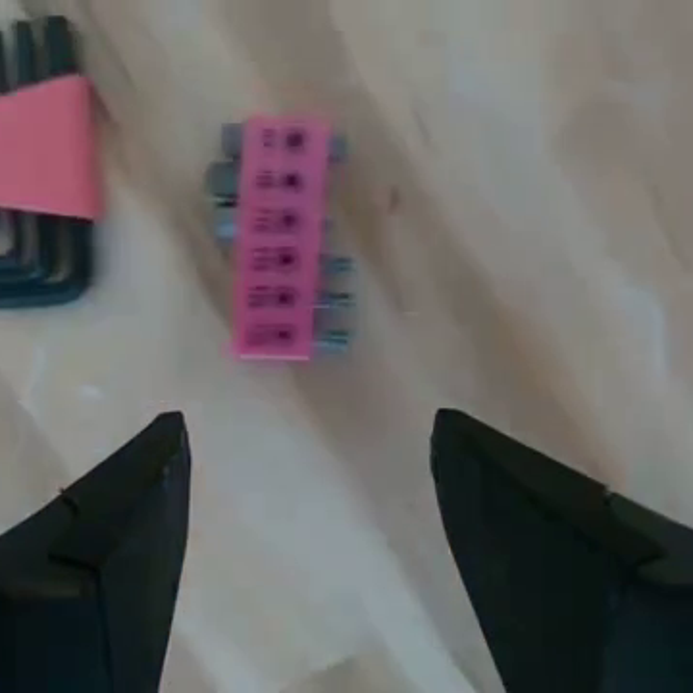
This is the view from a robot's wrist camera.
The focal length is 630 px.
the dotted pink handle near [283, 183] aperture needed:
18mm
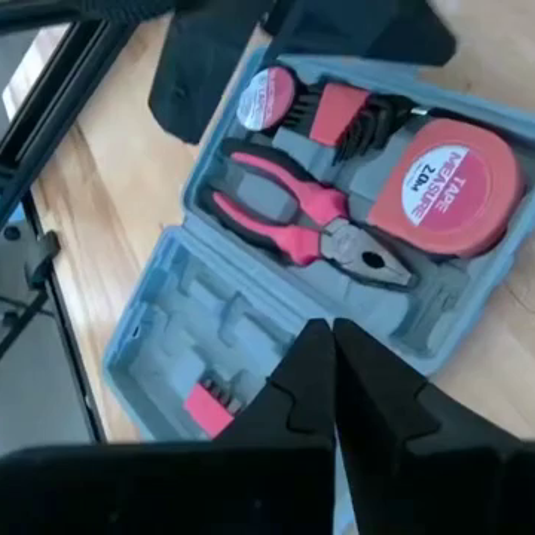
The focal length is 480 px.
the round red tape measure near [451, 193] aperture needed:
58mm
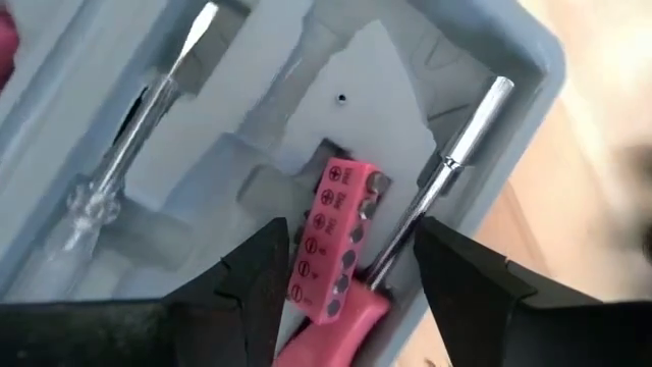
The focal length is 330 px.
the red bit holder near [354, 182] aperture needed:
19mm
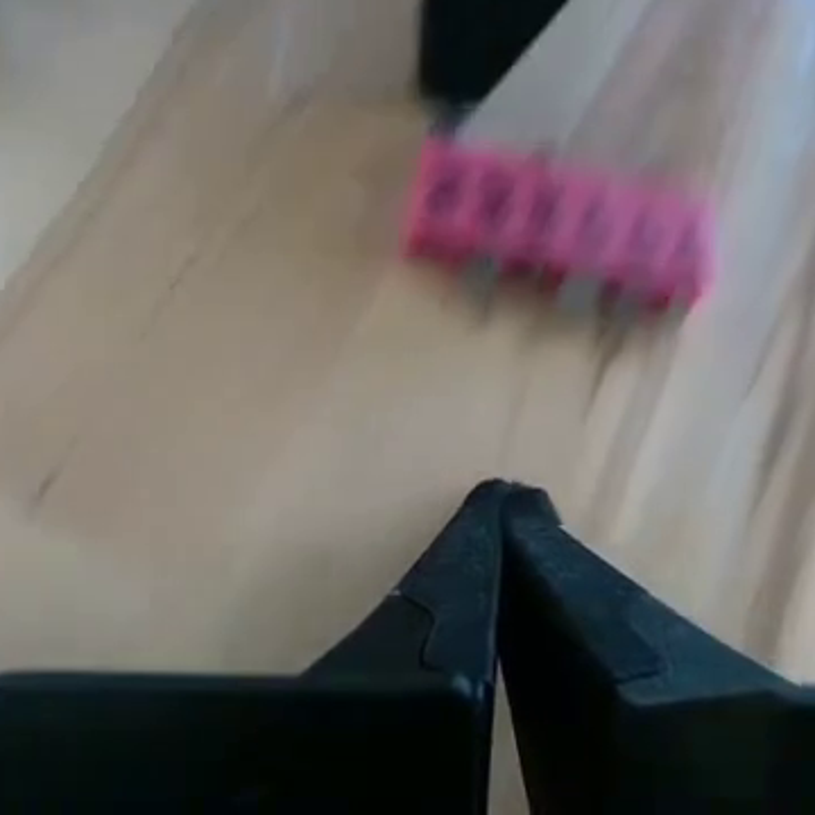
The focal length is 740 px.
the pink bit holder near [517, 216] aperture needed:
19mm
